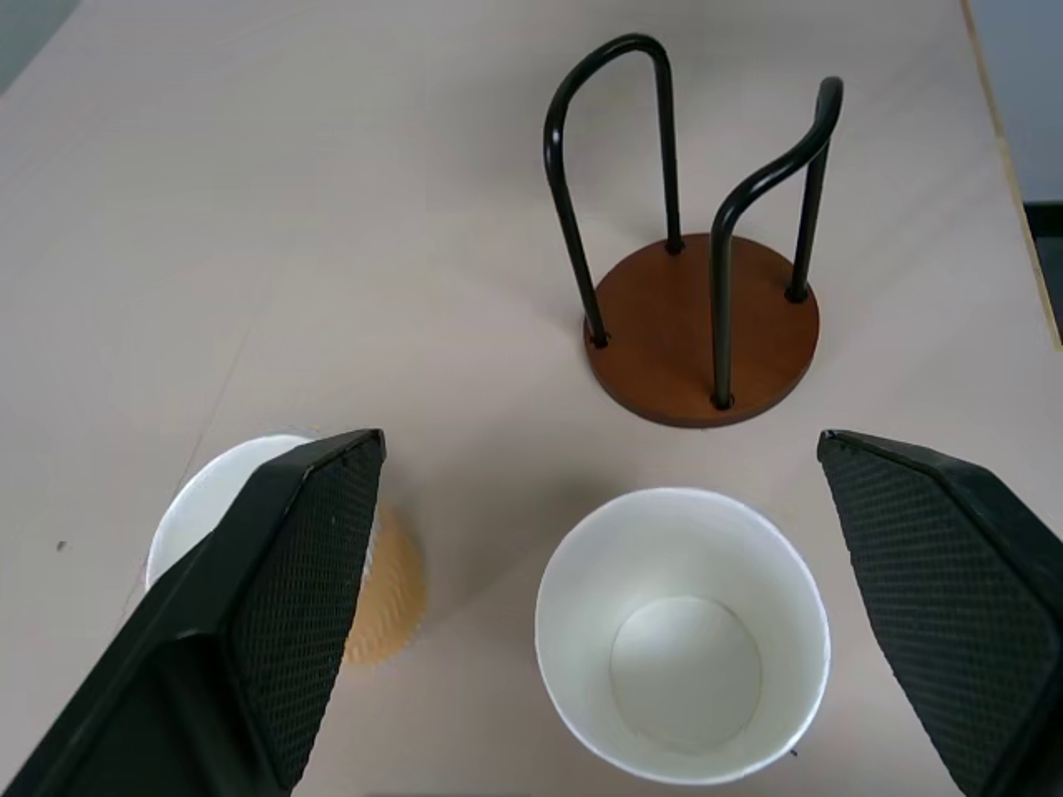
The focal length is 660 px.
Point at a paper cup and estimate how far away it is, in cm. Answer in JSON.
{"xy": [685, 638], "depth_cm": 24.4}
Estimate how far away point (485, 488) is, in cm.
29.1
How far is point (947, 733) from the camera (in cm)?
7.2
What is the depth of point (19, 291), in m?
0.437
